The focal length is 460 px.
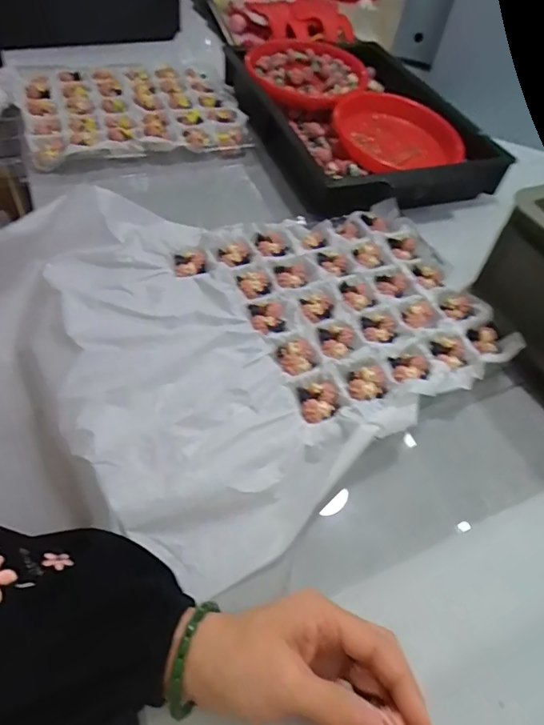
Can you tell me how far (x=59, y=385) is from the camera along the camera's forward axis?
1.180 feet

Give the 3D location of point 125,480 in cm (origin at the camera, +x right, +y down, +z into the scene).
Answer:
(-10.0, 8.1, 31.7)

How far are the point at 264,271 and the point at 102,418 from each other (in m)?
0.22

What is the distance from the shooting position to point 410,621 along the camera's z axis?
302 mm

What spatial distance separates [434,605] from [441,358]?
206 mm

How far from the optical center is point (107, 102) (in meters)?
0.66

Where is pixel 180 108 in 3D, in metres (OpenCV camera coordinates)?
(-0.131, -0.363, 0.662)

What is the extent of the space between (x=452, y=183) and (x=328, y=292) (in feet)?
0.90

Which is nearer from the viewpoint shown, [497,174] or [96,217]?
[96,217]

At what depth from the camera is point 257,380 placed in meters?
0.38

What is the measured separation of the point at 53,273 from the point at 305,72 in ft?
1.73

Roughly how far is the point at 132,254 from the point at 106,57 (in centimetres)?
63.7

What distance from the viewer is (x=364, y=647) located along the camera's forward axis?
0.24 meters

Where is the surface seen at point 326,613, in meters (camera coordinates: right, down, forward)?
(0.029, 0.133, 0.246)

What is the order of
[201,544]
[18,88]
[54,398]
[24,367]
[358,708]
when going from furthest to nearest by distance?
[18,88] > [24,367] > [54,398] > [201,544] > [358,708]

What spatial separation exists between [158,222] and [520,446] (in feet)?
1.31

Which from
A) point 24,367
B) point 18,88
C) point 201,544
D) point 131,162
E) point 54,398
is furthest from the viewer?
point 18,88

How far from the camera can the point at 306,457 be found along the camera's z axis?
0.35 meters

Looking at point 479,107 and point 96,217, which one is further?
point 479,107

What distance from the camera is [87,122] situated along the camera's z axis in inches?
24.07

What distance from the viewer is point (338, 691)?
0.741 ft

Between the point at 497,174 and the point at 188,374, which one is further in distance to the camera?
the point at 497,174

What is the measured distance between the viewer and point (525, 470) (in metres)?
0.38
